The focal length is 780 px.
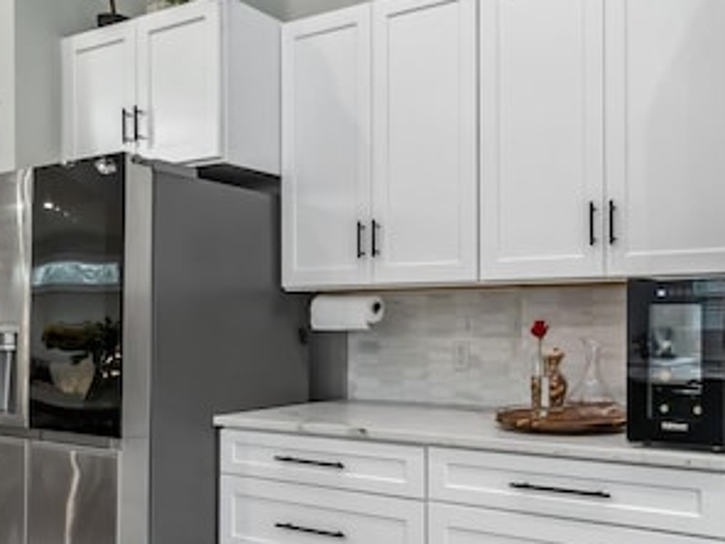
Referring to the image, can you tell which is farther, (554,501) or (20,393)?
(20,393)

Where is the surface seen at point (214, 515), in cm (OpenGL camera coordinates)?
(-52, -88, -290)

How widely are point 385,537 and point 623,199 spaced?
4.23 ft

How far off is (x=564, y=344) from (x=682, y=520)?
1.01 m

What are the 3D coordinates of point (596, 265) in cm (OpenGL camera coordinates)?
(73, 2, -237)

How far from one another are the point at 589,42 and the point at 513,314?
1.01 m

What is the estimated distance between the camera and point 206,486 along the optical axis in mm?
2881

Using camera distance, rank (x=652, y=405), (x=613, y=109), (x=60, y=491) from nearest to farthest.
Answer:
(x=652, y=405), (x=613, y=109), (x=60, y=491)

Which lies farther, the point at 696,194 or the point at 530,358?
the point at 530,358

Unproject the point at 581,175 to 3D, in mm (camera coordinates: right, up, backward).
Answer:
(691, 304, -2424)

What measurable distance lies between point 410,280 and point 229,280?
67 centimetres

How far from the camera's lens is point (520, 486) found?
213cm

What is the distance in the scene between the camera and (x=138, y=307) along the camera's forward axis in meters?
2.71

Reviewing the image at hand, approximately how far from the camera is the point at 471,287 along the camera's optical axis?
2.86 metres

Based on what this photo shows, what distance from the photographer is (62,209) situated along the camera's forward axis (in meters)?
2.92

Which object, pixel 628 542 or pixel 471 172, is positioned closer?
pixel 628 542

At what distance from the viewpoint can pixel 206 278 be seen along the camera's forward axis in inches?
115

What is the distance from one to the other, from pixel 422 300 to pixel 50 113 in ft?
5.71

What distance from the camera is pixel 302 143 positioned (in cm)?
317

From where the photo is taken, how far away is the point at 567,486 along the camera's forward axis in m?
2.03

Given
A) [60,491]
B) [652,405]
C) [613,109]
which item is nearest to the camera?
[652,405]

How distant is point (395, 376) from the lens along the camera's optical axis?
3264mm

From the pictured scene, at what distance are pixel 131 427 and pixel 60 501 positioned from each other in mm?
414
